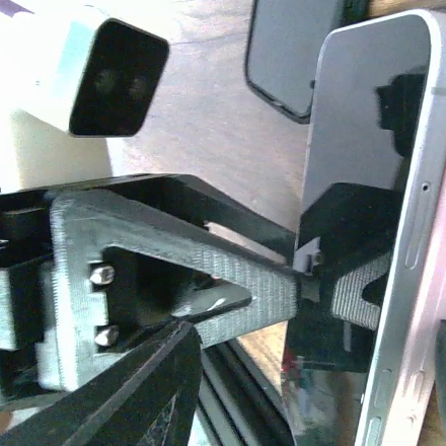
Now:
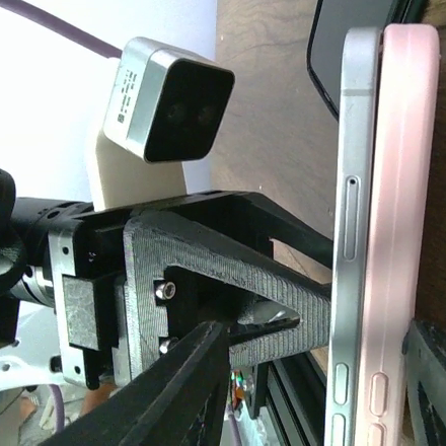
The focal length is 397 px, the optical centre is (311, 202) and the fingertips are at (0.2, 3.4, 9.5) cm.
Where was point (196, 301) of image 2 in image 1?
[134, 286]
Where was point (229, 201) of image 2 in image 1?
[160, 182]
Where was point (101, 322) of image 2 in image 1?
[19, 317]
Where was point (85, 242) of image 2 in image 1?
out of view
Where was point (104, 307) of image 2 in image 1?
[24, 299]
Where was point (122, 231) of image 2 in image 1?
[47, 211]
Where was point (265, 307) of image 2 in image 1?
[202, 296]
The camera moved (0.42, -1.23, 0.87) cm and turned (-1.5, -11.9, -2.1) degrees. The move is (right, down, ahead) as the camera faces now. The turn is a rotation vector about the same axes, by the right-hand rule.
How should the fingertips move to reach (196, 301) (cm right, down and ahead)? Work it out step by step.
Same point in image 1: (134, 286)
Lens distortion: small
Corrected for the turn = (134, 286) rotated by (1.5, 11.9, 2.1) degrees = (224, 265)
Disparity in y = 265 - 301 = -36 px
Pixels from centre = 265 - 202 = 63 px
Depth = (focal length * move down - pixels from centre * move ahead) / disparity = (397 * (-1.23) - 63 * 0.87) / (-36) = (-488.31 - 54.81) / (-36) = -543.12 / (-36) = 15.1 cm
Right of the camera = (x - centre x) * depth / focal length = (196 - 311) * 15.1 / 397 = -4.4 cm
Down from the camera = (y - centre y) * depth / focal length = (301 - 202) * 15.1 / 397 = 3.8 cm
Offset = (right, down, depth) - fingertips = (-4.4, 3.8, 15.1) - (0.2, 3.4, 9.5) = (-4.6, 0.4, 5.6) cm
Between the fingers? no
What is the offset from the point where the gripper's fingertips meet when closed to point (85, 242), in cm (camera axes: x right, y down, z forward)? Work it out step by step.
Same point in image 1: out of view, so can't triangulate
Estimated depth ~ 13.7 cm
Right of the camera = (x - centre x) * depth / focal length = (85 - 311) * 13.7 / 397 = -7.8 cm
Down from the camera = (y - centre y) * depth / focal length = (242 - 202) * 13.7 / 397 = 1.4 cm
Offset = (right, down, depth) - fingertips = (-7.8, 1.4, 13.7) - (0.2, 3.4, 9.5) = (-8.0, -2.0, 4.2) cm
Between the fingers? no
